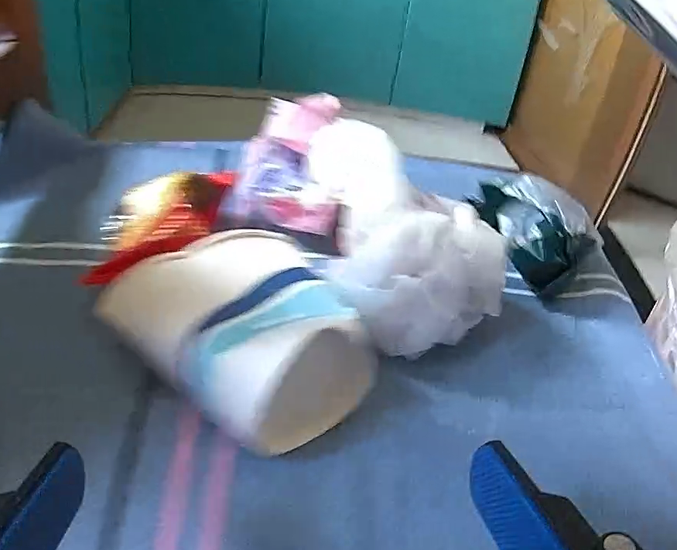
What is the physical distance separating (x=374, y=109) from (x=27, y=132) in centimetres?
135.7

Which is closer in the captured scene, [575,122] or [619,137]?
[619,137]

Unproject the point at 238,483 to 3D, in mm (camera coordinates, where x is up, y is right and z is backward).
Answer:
(-71, -33, -148)

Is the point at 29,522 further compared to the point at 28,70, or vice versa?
the point at 28,70

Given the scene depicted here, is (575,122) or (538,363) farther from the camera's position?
(575,122)

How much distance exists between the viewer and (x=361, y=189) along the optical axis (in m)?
0.18

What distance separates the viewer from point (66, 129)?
0.28 meters

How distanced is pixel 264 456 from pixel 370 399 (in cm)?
4.8

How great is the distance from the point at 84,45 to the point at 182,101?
0.43 m

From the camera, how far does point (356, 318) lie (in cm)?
17.0

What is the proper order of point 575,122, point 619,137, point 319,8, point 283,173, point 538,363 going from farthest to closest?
point 319,8
point 575,122
point 619,137
point 283,173
point 538,363

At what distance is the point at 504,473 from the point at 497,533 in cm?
1.5

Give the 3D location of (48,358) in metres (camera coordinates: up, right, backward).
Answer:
(-0.034, -0.122, -0.172)

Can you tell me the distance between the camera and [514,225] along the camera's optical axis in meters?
0.24

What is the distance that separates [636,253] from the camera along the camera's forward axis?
1.22 m

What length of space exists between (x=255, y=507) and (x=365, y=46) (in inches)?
56.27

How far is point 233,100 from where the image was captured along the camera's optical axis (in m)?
1.40

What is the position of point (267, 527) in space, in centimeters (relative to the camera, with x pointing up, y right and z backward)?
(-8.2, -2.1, -13.8)

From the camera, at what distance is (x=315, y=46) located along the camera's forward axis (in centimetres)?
132.7

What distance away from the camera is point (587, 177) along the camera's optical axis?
1.08 meters

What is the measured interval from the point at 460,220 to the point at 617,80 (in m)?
1.08

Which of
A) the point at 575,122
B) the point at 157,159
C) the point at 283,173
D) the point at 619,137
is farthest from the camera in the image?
the point at 575,122

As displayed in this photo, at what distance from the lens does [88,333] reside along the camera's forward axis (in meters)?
0.18
